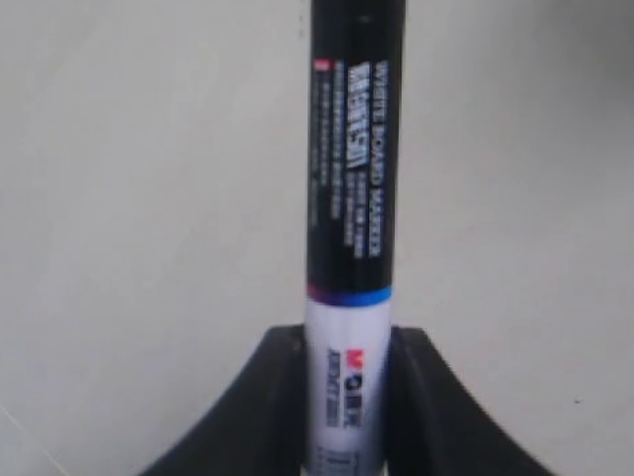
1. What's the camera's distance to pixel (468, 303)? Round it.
I'd say 22 cm.
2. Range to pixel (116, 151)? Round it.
I'd estimate 28 cm.
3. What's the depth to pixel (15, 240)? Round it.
35 cm.
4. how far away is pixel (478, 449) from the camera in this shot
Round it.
I'd say 8 cm.
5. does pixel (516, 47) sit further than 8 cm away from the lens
yes
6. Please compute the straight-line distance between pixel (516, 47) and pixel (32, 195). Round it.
~24 cm
